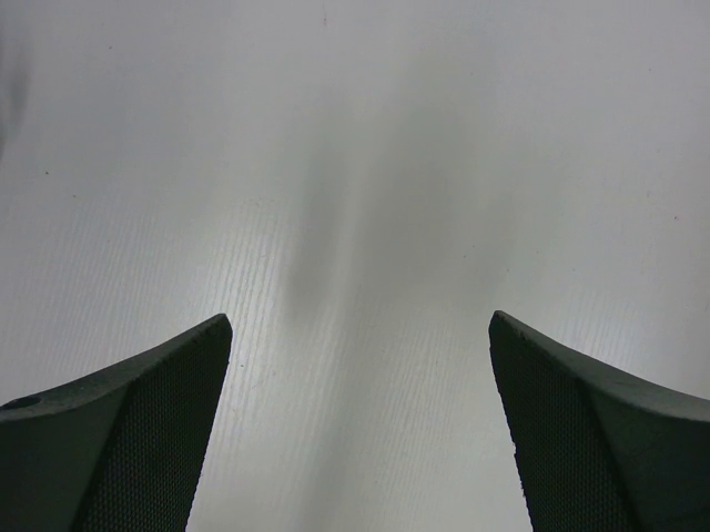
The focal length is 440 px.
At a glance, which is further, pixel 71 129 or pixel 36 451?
pixel 71 129

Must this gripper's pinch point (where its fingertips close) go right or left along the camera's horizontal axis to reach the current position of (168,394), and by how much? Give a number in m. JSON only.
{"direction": "left", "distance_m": 0.044}

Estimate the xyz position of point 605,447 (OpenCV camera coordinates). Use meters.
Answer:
(0.044, 0.032, 0.077)

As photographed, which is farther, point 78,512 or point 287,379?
point 287,379

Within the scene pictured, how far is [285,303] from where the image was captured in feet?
0.986

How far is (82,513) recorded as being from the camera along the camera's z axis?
74 mm

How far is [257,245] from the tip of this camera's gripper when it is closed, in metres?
0.167

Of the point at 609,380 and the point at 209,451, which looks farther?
the point at 209,451

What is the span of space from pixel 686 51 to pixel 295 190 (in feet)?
1.019

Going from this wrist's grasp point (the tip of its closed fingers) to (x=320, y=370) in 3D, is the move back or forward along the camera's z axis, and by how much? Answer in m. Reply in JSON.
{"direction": "forward", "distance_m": 0.155}

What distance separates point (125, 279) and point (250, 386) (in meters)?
0.110

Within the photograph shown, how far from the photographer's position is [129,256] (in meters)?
0.289

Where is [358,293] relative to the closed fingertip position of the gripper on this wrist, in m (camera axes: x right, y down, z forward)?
(0.000, -0.001, 0.156)

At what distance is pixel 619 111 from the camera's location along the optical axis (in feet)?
1.051

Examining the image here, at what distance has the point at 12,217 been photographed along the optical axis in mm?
280

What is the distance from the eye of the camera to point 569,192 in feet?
1.045

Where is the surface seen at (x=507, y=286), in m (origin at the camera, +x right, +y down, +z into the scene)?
(0.107, 0.014, 0.316)

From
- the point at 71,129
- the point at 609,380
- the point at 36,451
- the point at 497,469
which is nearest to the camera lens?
the point at 36,451

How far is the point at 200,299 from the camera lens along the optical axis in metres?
0.294

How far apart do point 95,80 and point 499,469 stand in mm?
392

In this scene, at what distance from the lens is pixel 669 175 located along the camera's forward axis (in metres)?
0.326

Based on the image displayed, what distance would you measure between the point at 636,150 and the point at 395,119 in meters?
0.184

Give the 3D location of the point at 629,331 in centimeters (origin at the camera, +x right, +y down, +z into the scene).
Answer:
(20.4, 4.9, 32.8)

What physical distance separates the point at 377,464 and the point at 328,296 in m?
0.127

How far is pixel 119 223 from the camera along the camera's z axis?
28.7 centimetres

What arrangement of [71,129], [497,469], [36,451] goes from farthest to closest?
[497,469]
[71,129]
[36,451]

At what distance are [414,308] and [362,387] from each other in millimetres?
67
